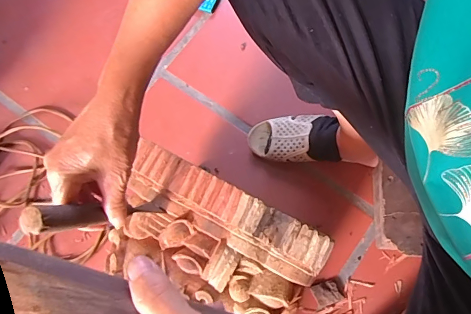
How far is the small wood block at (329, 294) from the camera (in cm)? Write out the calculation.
Endpoints: (315, 300), (341, 289)
True size ≈ 4.6 cm
Size in pixels = sqrt((341 - 315)^2 + (300 - 289)^2) = 28 px
Focal length ≈ 370 px
Depth = focal length * true size / size in pixels = 370 * 4.6 / 28 = 60.8 cm
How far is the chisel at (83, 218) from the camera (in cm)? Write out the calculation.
Endpoints: (18, 219), (165, 212)
True size ≈ 14.8 cm
Size in pixels = sqrt((165 - 18)^2 + (219 - 212)^2) = 147 px
Depth = focal length * true size / size in pixels = 370 * 14.8 / 147 = 37.3 cm
